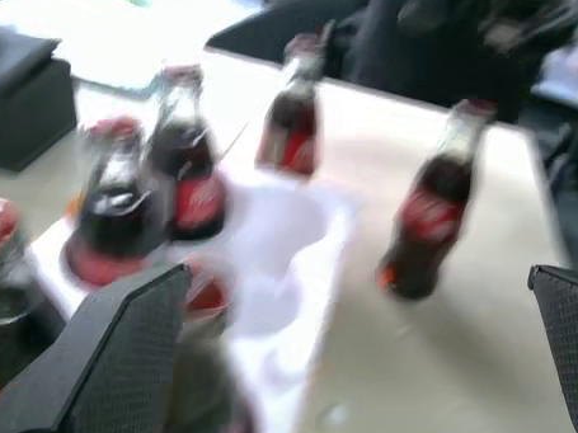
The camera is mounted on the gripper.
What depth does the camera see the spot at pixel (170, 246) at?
33.5 centimeters

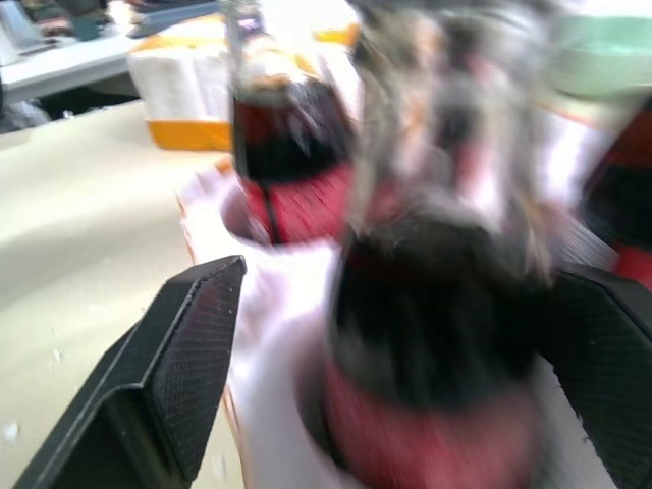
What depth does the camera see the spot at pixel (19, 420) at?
20.4 centimeters

